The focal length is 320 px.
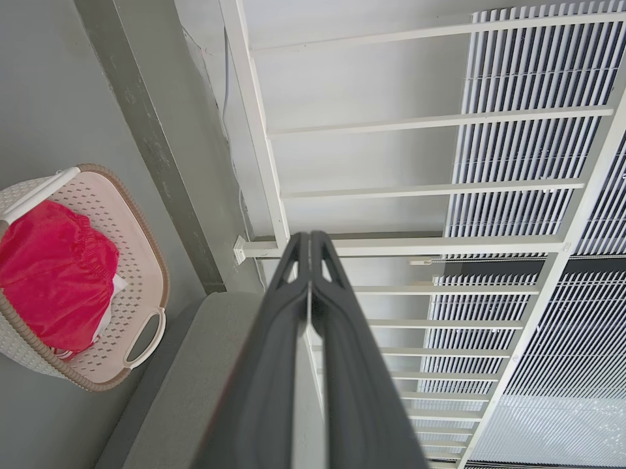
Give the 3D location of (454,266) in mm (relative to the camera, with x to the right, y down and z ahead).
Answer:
(468, 106, 1077)

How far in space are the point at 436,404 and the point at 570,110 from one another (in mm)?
1369

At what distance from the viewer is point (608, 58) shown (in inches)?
25.68

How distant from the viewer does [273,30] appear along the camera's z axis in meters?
0.834

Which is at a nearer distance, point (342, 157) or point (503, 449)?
point (342, 157)

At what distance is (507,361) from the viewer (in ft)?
4.045

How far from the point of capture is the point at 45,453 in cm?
44.8

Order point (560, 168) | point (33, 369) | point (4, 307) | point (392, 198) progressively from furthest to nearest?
point (392, 198) → point (560, 168) → point (33, 369) → point (4, 307)

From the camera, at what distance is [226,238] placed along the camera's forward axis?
0.992 meters

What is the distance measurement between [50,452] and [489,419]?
1.666 meters

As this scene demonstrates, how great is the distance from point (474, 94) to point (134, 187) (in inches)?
31.41

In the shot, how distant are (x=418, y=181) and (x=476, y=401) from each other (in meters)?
1.071

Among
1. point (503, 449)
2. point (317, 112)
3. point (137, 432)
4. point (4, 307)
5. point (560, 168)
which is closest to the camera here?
point (4, 307)

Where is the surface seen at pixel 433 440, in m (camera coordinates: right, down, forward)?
(0.619, 1.060, 1.668)

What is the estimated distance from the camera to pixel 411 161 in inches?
41.56

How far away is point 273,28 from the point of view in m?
0.829

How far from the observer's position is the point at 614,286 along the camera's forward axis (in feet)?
3.419

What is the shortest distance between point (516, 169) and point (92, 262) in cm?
95.5

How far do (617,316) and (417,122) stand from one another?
105.7 centimetres

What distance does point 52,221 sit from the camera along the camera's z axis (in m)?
0.411

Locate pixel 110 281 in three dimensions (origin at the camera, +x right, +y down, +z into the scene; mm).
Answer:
(-326, 75, 494)

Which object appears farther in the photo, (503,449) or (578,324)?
(503,449)
